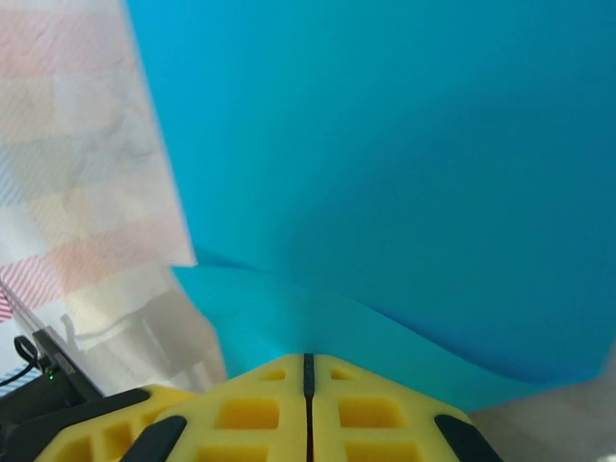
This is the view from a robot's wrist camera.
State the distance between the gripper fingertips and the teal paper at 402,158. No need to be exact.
6 cm
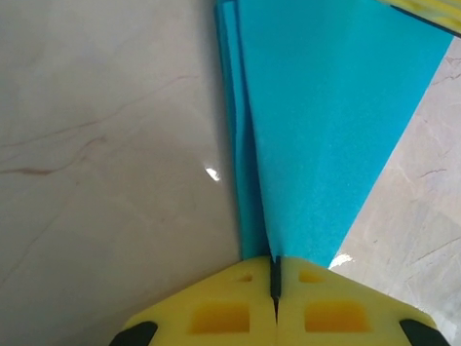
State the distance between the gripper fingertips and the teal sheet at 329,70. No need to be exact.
5 cm
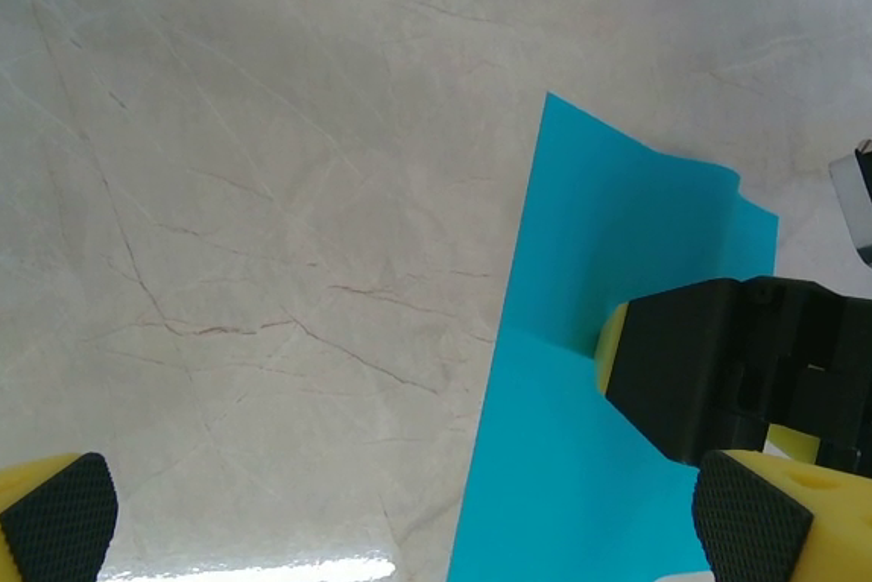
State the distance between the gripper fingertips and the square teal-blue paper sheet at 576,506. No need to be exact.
18 cm
